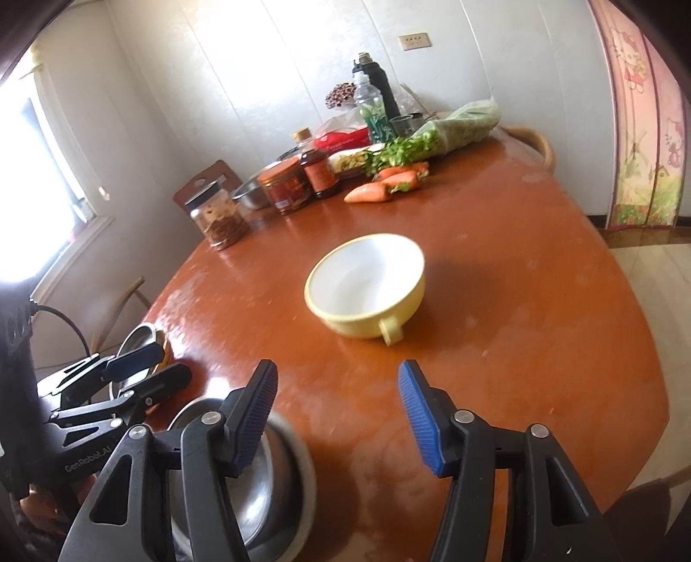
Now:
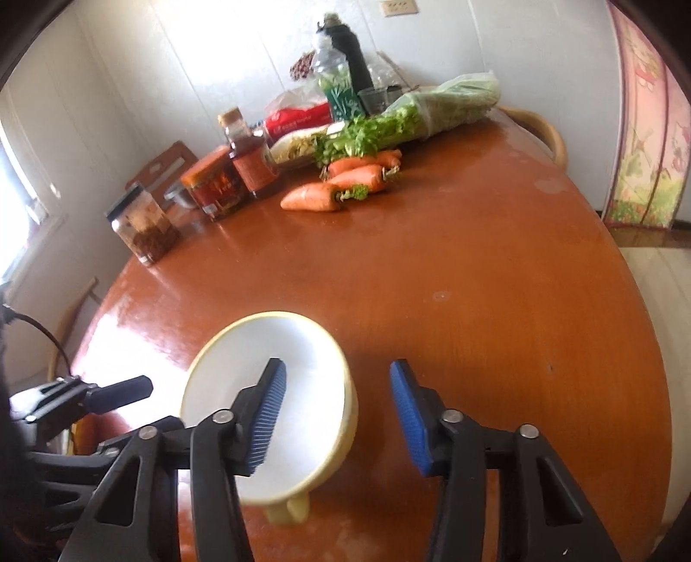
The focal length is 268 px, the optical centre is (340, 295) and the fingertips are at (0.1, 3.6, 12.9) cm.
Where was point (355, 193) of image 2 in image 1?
[401, 187]
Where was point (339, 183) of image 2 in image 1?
[389, 182]
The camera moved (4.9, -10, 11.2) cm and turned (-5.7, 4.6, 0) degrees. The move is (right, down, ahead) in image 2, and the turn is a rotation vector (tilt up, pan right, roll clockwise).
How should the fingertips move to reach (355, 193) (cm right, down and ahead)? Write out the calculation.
Match in image 1: (401, 187)
Lens distortion: too large to triangulate
Estimated depth: about 25.8 cm
Right of the camera: about 1.5 cm
Down from the camera: about -10.4 cm
Offset = (right, down, depth) - fingertips = (1.5, -10.4, 25.8) - (0.1, 3.6, 12.9) = (1.4, -14.0, 12.9) cm
Between the fingers? no
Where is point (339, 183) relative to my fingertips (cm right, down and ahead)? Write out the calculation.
Match in image 1: (389, 182)
Lens distortion: too large to triangulate
Estimated depth: about 28.0 cm
Right of the camera: about -0.2 cm
Down from the camera: about -12.4 cm
Offset = (right, down, depth) - fingertips = (-0.2, -12.4, 28.0) - (0.1, 3.6, 12.9) = (-0.3, -16.0, 15.1) cm
Between the fingers? no
